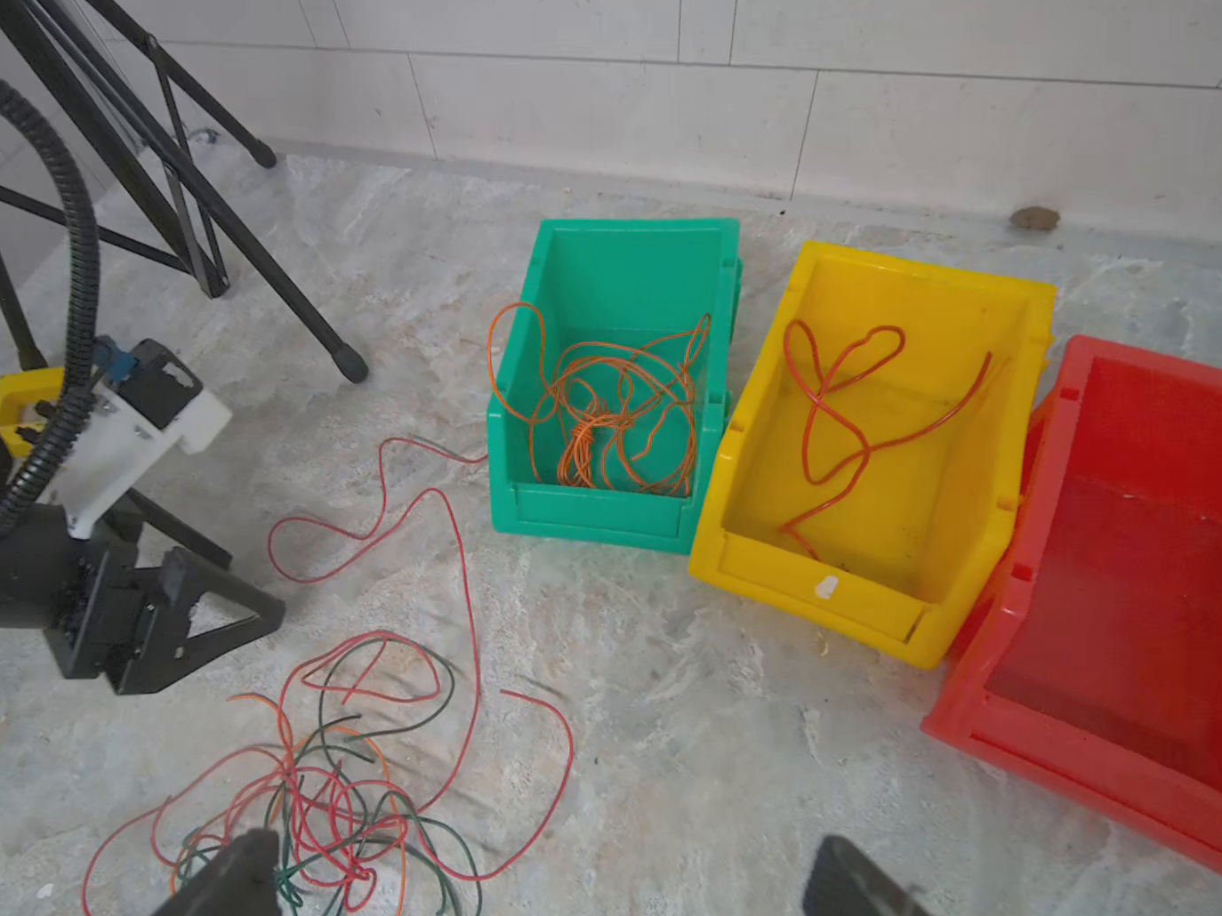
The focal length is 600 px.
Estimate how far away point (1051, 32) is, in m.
0.348
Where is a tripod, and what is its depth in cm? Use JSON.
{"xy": [48, 27], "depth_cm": 32.3}
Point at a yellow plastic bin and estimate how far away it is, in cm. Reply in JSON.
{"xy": [908, 545], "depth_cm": 33.0}
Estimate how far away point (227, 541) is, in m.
0.425
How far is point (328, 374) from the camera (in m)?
0.478
